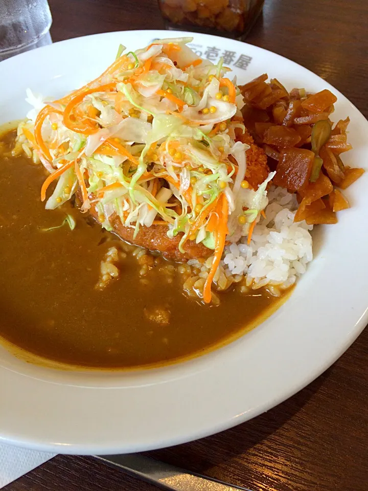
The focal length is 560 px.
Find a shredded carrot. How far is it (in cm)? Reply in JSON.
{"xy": [217, 247], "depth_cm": 28.3}
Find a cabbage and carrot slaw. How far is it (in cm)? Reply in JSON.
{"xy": [154, 148], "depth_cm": 28.1}
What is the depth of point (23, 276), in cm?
29.8
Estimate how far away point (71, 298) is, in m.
0.29
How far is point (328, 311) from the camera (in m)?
0.25
